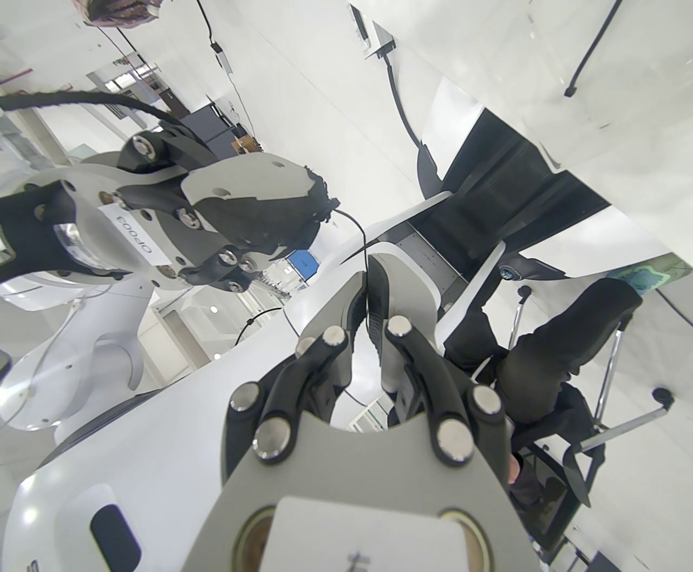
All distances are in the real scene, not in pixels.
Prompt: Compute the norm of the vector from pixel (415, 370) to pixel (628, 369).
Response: 1609 mm

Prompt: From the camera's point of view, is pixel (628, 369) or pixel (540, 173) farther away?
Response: Pixel (628, 369)

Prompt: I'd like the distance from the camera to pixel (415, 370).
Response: 74 mm

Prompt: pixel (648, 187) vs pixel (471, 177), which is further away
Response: Pixel (471, 177)

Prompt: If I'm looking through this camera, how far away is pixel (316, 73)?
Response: 1539 mm

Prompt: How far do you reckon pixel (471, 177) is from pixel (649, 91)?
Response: 530 mm

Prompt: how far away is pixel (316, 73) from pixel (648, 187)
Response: 1893 mm

